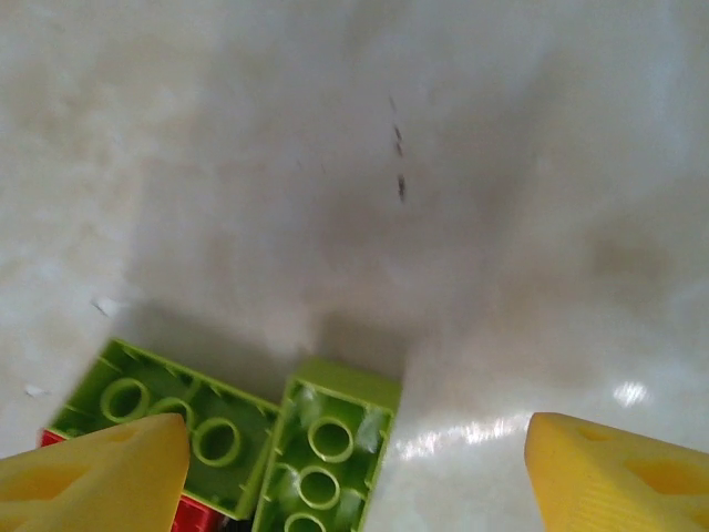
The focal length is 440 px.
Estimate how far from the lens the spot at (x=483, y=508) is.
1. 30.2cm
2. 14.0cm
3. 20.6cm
2.
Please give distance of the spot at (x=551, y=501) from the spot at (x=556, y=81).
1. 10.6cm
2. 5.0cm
1.
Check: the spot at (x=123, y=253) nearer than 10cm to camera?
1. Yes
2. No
2.
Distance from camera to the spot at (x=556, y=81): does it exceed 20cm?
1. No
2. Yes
1.
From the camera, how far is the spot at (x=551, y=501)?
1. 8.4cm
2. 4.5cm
1.
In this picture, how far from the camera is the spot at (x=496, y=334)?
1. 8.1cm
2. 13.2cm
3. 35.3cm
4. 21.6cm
2.
